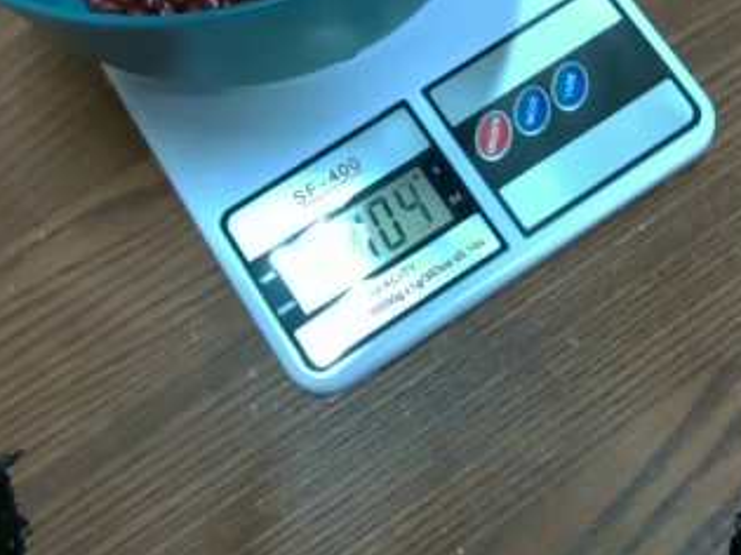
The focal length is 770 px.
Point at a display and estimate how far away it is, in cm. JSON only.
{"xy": [386, 222], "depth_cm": 22.8}
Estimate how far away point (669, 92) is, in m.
0.23
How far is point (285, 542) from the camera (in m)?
0.22
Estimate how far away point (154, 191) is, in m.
0.25
